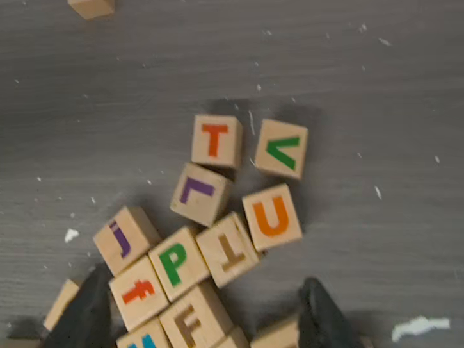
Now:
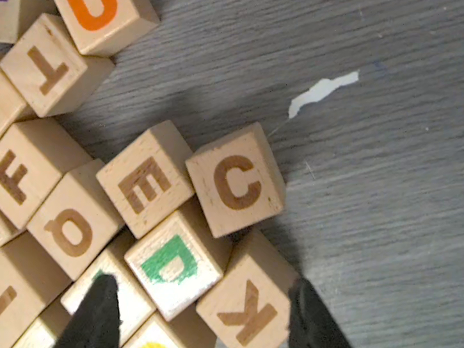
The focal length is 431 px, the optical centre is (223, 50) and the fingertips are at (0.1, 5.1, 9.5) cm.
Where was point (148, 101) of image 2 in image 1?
[283, 292]
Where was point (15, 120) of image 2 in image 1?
[198, 283]
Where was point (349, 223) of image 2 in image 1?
out of view
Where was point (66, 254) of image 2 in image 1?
out of view
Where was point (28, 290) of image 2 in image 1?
out of view
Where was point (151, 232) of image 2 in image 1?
out of view
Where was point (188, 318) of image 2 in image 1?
out of view
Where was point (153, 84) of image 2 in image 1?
[289, 280]
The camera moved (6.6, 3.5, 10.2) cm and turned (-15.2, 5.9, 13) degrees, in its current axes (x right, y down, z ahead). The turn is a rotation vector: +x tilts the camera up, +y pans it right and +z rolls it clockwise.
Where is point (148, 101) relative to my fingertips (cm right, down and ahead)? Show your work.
Same point in image 1: (283, 292)
Lens distortion: small
Without the rotation = (283, 292) rotated by (15.2, -5.9, -13) degrees = (270, 145)
Shift in x = 270 - 148 = 122 px
Pixels from centre = 270 - 223 = 47 px
Depth = (focal length × move right - pixels from centre × move ahead) / shift = (431 × 6.6 - 47 × 10.2) / 122 = (2844.6 - 479.4) / 122 = 2365.2 / 122 = 19.4 cm
Right of the camera = (x - centre x) × depth / focal length = (148 - 223) × 19.4 / 431 = -3.4 cm
Down from the camera = (y - centre y) × depth / focal length = (101 - 50) × 19.4 / 431 = 2.3 cm
Offset = (right, down, depth) - fingertips = (-3.4, 2.3, 19.4) - (0.1, 5.1, 9.5) = (-3.5, -2.8, 9.9) cm
Is that point where the fingertips would close? no
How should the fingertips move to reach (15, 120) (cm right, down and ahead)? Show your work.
Same point in image 1: (198, 283)
Lens distortion: small
Without the rotation = (198, 283) rotated by (15.2, -5.9, -13) degrees = (194, 157)
Shift in x = 194 - 15 = 179 px
Pixels from centre = 194 - 223 = -29 px
Depth = (focal length × move right - pixels from centre × move ahead) / shift = (431 × 6.6 - (-29) × 10.2) / 179 = (2844.6 - (-295.8)) / 179 = 3140.4 / 179 = 17.5 cm
Right of the camera ≈ -8.5 cm
Down from the camera ≈ 2.7 cm
Offset = (right, down, depth) - fingertips = (-8.5, 2.7, 17.5) - (0.1, 5.1, 9.5) = (-8.6, -2.4, 8.0) cm
Is that point where the fingertips would close? no
